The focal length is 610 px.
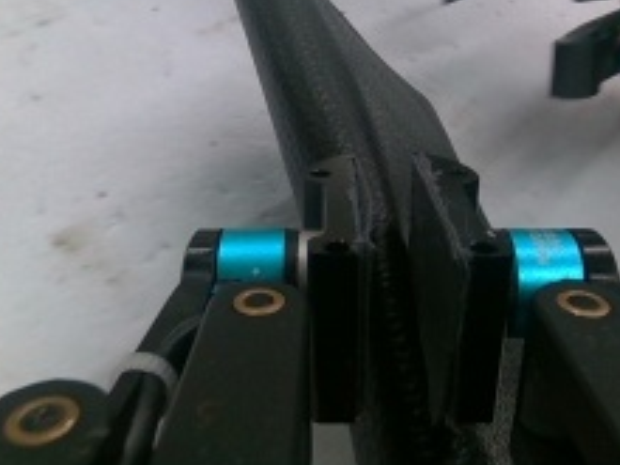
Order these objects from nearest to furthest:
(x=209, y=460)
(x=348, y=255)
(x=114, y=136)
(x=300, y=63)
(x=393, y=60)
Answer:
(x=209, y=460)
(x=348, y=255)
(x=300, y=63)
(x=114, y=136)
(x=393, y=60)

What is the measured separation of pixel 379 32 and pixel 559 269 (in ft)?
0.73

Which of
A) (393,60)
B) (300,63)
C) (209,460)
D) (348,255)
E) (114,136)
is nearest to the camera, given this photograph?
(209,460)

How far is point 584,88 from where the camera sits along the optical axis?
0.660 feet

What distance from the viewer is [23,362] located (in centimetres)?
14.5

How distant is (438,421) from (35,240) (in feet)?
0.41

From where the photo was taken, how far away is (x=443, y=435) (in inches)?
3.23

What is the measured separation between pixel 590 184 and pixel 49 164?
204 millimetres

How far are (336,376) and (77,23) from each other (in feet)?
0.64

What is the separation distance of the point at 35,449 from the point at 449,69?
25.6cm

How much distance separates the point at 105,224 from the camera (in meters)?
0.17

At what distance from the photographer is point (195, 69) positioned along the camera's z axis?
228 mm

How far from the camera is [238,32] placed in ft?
0.82

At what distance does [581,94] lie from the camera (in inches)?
7.98

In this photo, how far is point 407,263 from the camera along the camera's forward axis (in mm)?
101

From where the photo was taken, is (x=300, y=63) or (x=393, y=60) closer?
(x=300, y=63)

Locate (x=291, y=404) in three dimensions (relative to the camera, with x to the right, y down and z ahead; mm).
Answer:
(-2, 15, 56)

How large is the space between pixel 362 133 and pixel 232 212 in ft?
0.27

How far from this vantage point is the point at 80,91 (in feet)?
0.67

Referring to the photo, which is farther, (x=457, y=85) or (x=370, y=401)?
(x=457, y=85)

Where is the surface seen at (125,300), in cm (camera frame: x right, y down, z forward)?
(-4.8, 1.7, 16.2)

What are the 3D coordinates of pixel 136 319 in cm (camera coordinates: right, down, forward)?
(-4.4, 2.2, 15.9)
